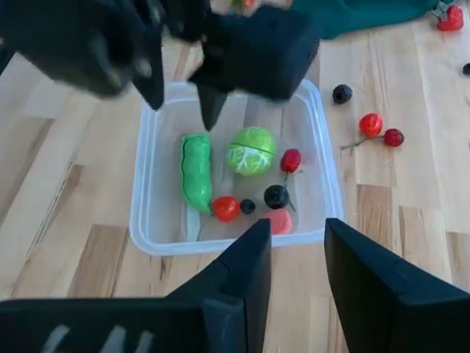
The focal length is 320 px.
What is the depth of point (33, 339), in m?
0.037
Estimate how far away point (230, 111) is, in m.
0.380
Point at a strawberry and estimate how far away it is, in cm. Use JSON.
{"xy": [452, 19], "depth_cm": 44.6}
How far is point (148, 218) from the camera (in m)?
0.317
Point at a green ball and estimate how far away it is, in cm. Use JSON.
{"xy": [252, 146], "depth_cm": 30.9}
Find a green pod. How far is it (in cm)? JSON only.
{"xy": [195, 142], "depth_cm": 32.8}
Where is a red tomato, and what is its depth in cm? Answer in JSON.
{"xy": [225, 207], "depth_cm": 30.7}
